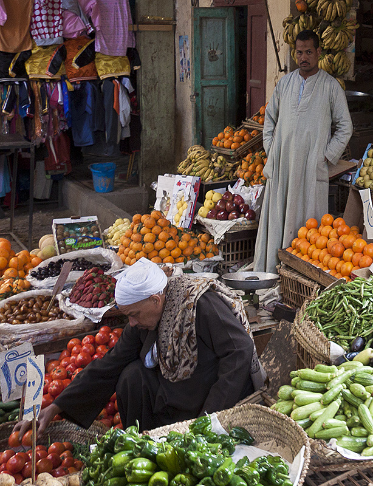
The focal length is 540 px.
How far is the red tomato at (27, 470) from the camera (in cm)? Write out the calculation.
Endpoints: (27, 462), (27, 478)
Physical size ≈ 7.3 cm
Size in pixels = 478 - 462 = 16 px
Distance from the camera = focal length · physical size / size in pixels = 540 · 7.3 / 16 = 246.4 cm
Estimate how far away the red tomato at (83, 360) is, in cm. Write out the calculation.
Endpoints: (75, 359), (91, 359)
Physical size ≈ 10.0 cm
Size in pixels = 91 - 75 = 16 px
Distance from the camera = focal length · physical size / size in pixels = 540 · 10.0 / 16 = 337.5 cm
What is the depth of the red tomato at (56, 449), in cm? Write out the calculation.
Endpoints: (47, 448), (64, 448)
Physical size ≈ 8.2 cm
Size in pixels = 64 - 47 = 17 px
Distance from the camera = focal length · physical size / size in pixels = 540 · 8.2 / 17 = 260.5 cm
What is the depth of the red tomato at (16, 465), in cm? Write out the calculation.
Endpoints: (24, 456), (10, 473)
Physical size ≈ 10.3 cm
Size in pixels = √((24 - 10)² + (473 - 456)²) = 22 px
Distance from the camera = focal length · physical size / size in pixels = 540 · 10.3 / 22 = 252.8 cm
